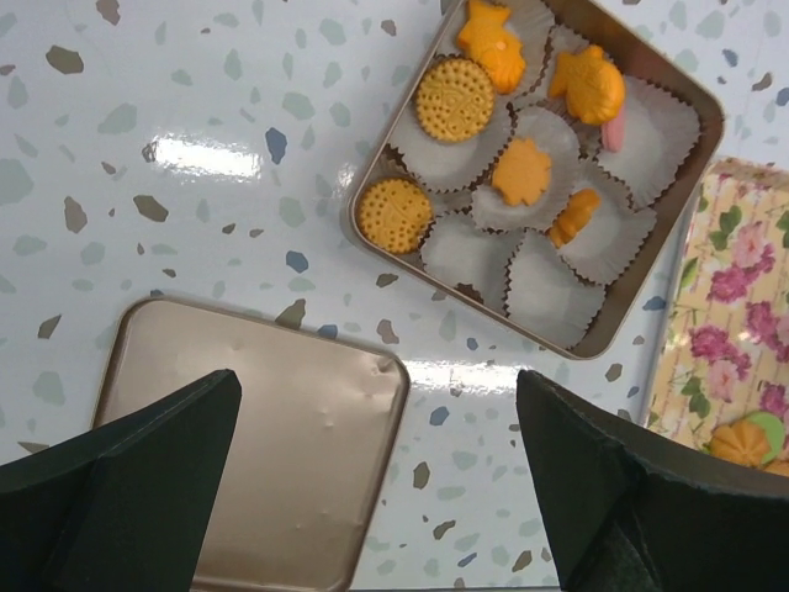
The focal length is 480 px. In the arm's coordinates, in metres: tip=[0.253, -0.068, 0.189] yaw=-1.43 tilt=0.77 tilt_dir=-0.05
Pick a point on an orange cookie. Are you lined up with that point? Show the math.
Orange cookie: pixel (396, 210)
Where the gripper would land if lowered vertically: (338, 313)
Gap right in the image ≈ 0.036 m
Gap up in the image ≈ 0.067 m
Image right, in the arm's axes = (cos(yaw), sin(yaw)) = (cos(-1.43), sin(-1.43)) = (0.140, -0.990)
Image up, in the arm's axes = (-sin(yaw), cos(yaw)) = (0.990, 0.140)
Move = gap right × image right + gap up × image up = 0.036 × (0.140, -0.990) + 0.067 × (0.990, 0.140) = (0.071, -0.026) m
Target = tip + move = (0.253, -0.068) + (0.071, -0.026) = (0.324, -0.094) m
Distance to move = √(0.071² + (-0.026)²) = 0.076 m
Lined up (within 0.02 m)? 0.076 ≥ 0.02, so no
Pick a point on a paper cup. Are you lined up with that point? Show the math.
Paper cup: pixel (546, 299)
Where the gripper would land if lowered vertically: (338, 313)
Gap right in the image ≈ 0.149 m
Gap up in the image ≈ 0.008 m
Image right, in the arm's axes = (cos(yaw), sin(yaw)) = (cos(-1.43), sin(-1.43)) = (0.140, -0.990)
Image up, in the arm's axes = (-sin(yaw), cos(yaw)) = (0.990, 0.140)
Move = gap right × image right + gap up × image up = 0.149 × (0.140, -0.990) + 0.008 × (0.990, 0.140) = (0.029, -0.146) m
Target = tip + move = (0.253, -0.068) + (0.029, -0.146) = (0.282, -0.214) m
Distance to move = √(0.029² + (-0.146)²) = 0.149 m
Lined up (within 0.02 m)? 0.149 ≥ 0.02, so no
